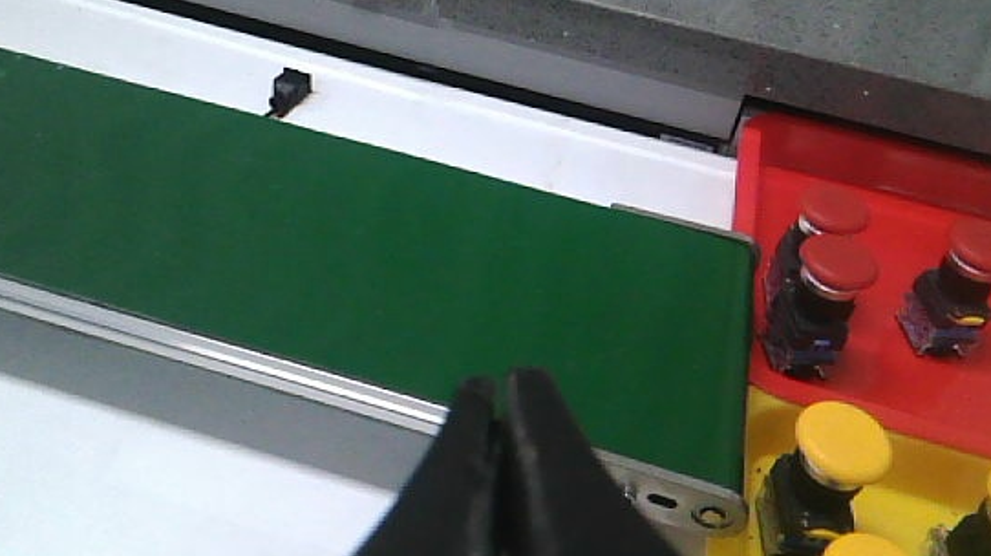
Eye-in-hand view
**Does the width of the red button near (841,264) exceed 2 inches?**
no

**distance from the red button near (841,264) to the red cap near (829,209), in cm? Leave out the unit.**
4

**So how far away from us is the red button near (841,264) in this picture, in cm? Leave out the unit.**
44

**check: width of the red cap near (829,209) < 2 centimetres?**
no

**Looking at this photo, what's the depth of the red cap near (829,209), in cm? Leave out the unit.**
47

